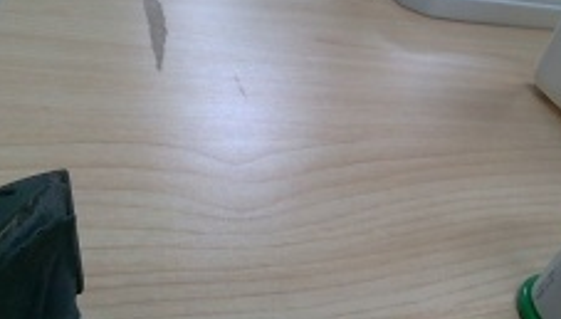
How far is the spot at [124, 129] from the spot at [228, 50]? Measure in centimeters. Answer: ~8.6 centimetres
Of the spot at [124, 129] and the spot at [228, 50], which lies nearer to the camera? Answer: the spot at [124, 129]
i need the depth for the spot at [129, 307]
Measure in centimeters. Answer: ~14.0 centimetres
Need depth of the spot at [282, 6] from the camera. Measure in centimeters. Answer: ~32.8 centimetres
What is the distance between the camera and the spot at [404, 184]? Measure in centimeters. Answer: ~21.2 centimetres
I'm checking: the spot at [537, 45] further than 19 centimetres from the camera? Answer: yes
